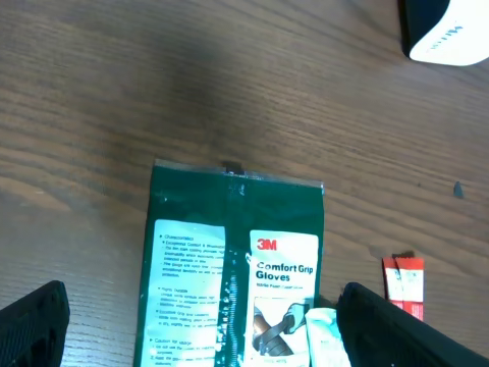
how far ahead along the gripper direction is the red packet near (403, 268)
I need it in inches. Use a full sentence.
Along the tool axis, the red packet near (403, 268) sits beyond the tool tip by 5.7 inches.
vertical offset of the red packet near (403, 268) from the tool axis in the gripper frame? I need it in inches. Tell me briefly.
Go 4.4 inches down.
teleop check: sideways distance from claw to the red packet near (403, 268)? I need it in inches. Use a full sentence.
Seen from the wrist camera, the red packet near (403, 268) is offset from the fingertips by 6.7 inches to the right.
